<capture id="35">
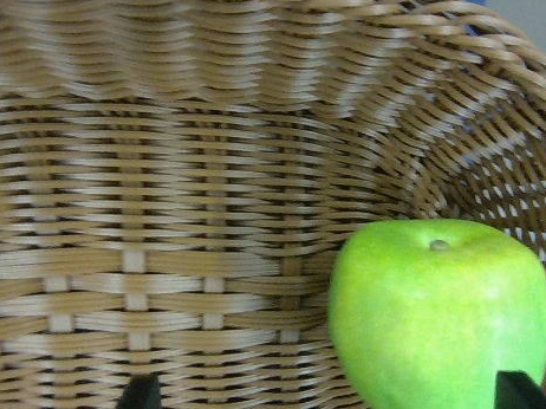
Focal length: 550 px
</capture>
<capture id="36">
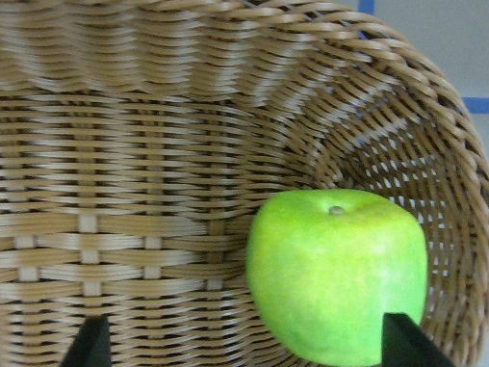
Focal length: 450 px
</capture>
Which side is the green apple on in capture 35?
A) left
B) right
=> B
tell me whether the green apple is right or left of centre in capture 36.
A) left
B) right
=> B
